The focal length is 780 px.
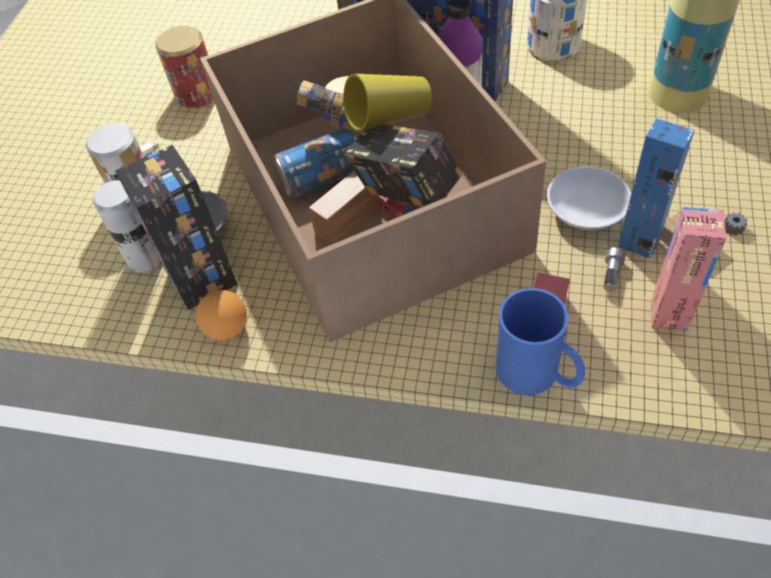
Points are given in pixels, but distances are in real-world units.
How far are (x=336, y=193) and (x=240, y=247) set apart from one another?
0.157m

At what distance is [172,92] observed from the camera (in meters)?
1.262

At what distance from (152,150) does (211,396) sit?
807 millimetres

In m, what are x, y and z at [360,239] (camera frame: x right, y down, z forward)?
(-0.028, -0.054, 0.863)

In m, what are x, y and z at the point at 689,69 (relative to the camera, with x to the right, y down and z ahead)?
(0.432, -0.312, 1.112)

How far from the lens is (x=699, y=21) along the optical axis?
104.9cm

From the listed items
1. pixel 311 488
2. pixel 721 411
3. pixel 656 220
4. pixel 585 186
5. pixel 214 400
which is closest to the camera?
pixel 311 488

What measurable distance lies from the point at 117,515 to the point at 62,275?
0.364 metres

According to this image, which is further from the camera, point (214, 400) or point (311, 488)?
point (214, 400)

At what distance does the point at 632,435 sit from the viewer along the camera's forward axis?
1.725 m

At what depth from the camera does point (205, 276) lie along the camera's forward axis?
39.62 inches

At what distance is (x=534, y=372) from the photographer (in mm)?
876

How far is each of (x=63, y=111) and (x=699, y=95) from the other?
1006 millimetres

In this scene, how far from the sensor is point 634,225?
991 millimetres

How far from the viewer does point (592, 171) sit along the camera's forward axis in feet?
3.574

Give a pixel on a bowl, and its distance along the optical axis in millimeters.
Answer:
(589, 197), 1087 millimeters

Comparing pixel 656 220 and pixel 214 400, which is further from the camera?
pixel 214 400

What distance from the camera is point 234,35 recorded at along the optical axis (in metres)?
1.378

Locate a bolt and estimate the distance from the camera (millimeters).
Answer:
(613,267), 994 millimeters
